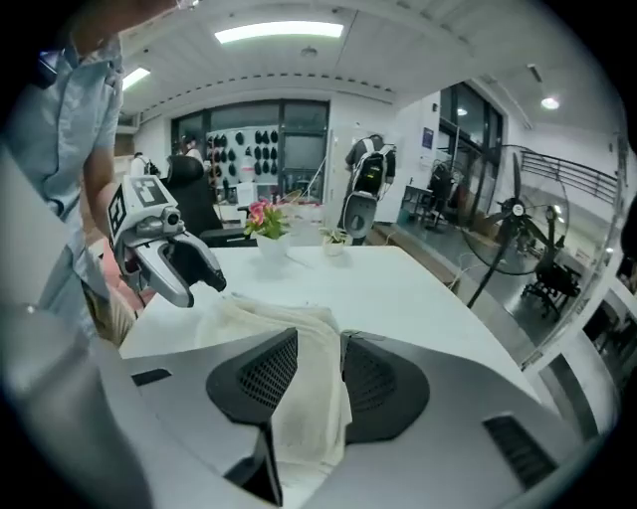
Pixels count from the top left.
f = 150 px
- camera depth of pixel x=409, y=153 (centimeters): 240.4
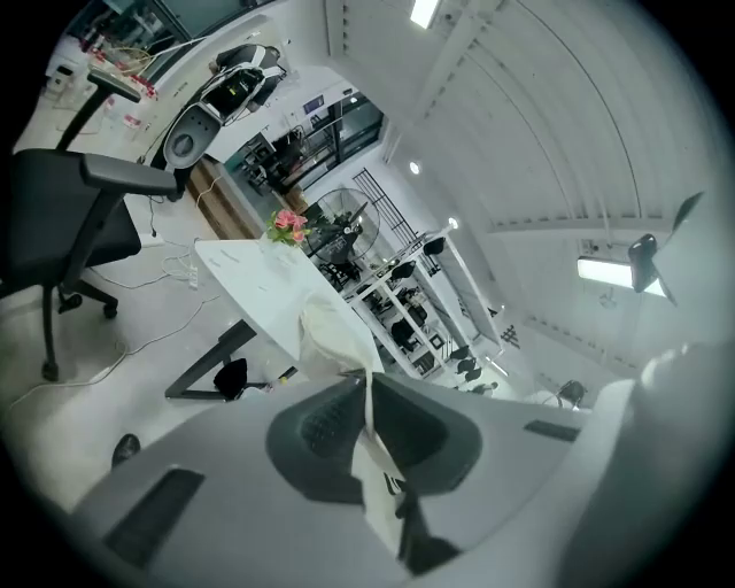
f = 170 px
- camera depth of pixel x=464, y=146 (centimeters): 166.7
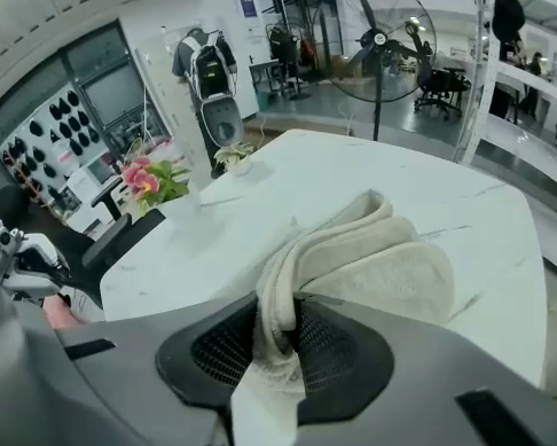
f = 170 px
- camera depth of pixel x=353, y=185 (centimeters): 31.1
